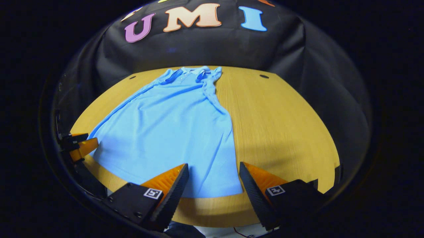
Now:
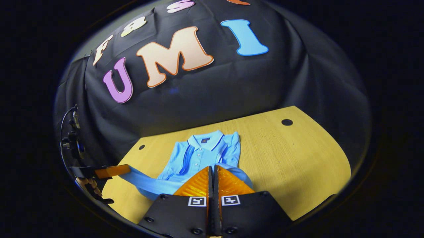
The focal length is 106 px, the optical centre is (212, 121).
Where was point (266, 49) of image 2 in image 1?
[264, 29]
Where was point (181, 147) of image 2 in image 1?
[171, 71]
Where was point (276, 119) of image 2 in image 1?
[255, 73]
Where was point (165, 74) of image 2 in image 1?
[180, 25]
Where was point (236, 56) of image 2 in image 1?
[239, 26]
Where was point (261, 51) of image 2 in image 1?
[260, 29]
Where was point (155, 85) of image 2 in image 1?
[169, 30]
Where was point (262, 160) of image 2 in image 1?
[234, 83]
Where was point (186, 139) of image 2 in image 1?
[177, 68]
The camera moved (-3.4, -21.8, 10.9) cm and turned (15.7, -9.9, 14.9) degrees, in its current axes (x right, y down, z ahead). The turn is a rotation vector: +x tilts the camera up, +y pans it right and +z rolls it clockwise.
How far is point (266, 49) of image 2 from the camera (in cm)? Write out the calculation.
Same point in image 1: (264, 29)
Lens distortion: too large to triangulate
Estimated depth: about 35.4 cm
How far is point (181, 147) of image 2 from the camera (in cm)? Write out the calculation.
Same point in image 1: (171, 71)
Lens distortion: too large to triangulate
Estimated depth: about 42.5 cm
